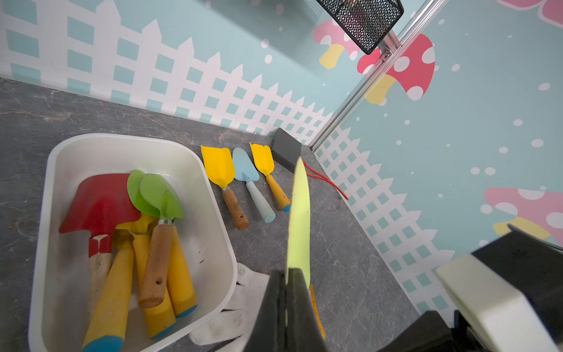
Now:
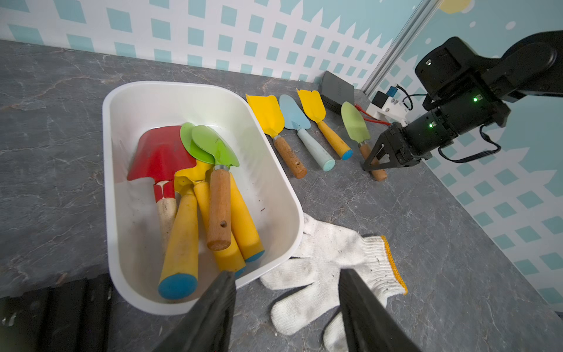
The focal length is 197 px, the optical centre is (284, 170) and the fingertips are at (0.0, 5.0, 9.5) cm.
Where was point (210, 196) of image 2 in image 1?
[150, 251]
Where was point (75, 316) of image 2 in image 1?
out of view
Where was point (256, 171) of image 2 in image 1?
[199, 222]
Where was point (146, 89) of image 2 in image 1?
[98, 140]
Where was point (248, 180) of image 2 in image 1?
[191, 231]
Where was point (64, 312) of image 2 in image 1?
out of view
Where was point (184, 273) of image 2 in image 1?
[111, 336]
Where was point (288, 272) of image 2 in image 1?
[218, 326]
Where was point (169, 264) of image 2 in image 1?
[96, 326]
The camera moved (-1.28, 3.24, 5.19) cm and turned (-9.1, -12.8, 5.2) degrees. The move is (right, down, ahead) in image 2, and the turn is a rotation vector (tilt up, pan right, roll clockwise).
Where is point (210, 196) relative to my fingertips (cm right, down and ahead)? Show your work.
Same point in image 1: (150, 251)
Lens distortion: small, but non-square pixels can throw off triangulation
Depth by eye ~ 20.8 cm
Right of the camera ~ -7.8 cm
Down from the camera ~ 2.5 cm
From the fingertips = (right, down, depth) - fingertips = (-7.8, 2.5, 20.8) - (0.0, 5.0, 9.5) = (-7.8, -2.5, 11.3) cm
Between the fingers? no
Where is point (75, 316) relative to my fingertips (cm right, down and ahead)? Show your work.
Same point in image 1: out of view, so can't triangulate
Depth by eye ~ 14.1 cm
Right of the camera ~ -15.0 cm
Down from the camera ~ 9.8 cm
From the fingertips = (right, down, depth) - fingertips = (-15.0, 9.8, 14.1) - (0.0, 5.0, 9.5) = (-15.0, 4.8, 4.6) cm
Between the fingers? no
